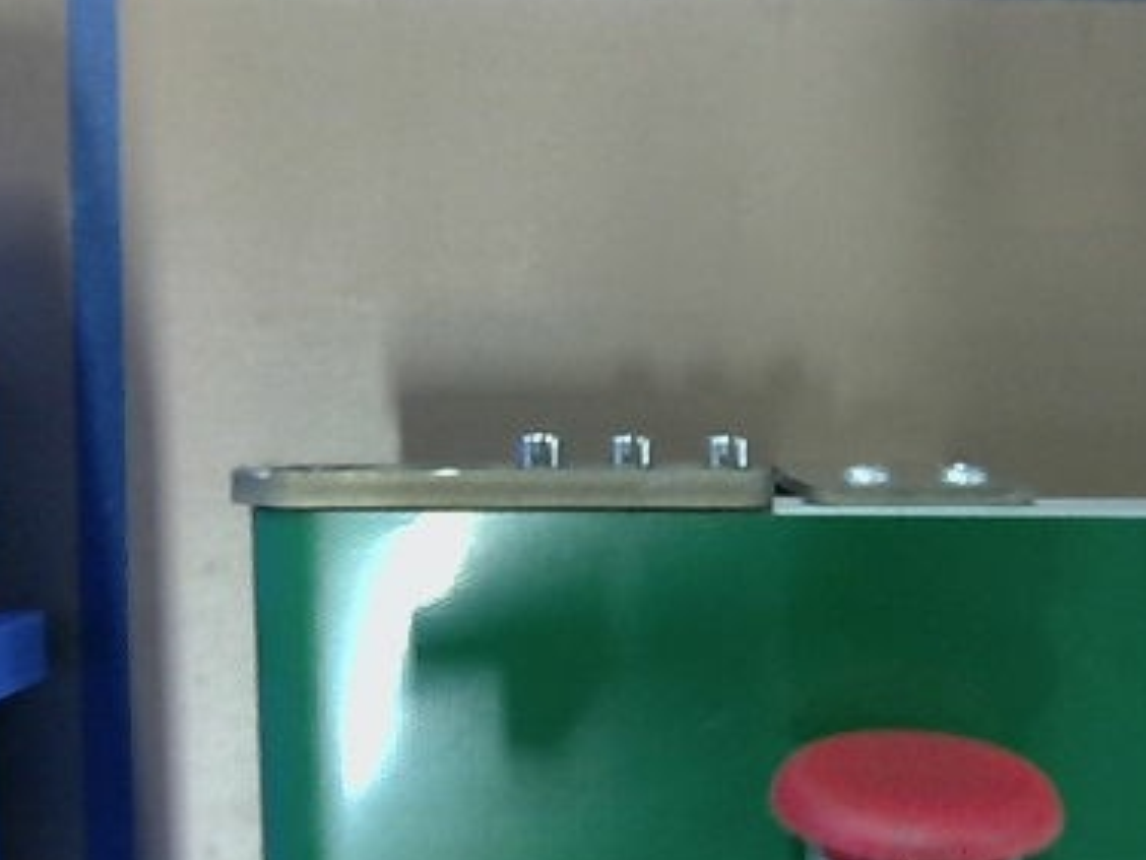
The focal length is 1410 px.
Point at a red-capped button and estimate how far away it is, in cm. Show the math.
Position in the image: (925, 809)
Edge pixels: (772, 808), (1062, 808)
Apparent size = 1062 - 772 = 290 px
Real size ≈ 4.3 cm
Distance = focal length · real size / apparent size = 1410 · 4.3 / 290 = 20.9 cm
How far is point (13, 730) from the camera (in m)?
0.285
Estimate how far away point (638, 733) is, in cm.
21.4
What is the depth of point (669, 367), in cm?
27.6
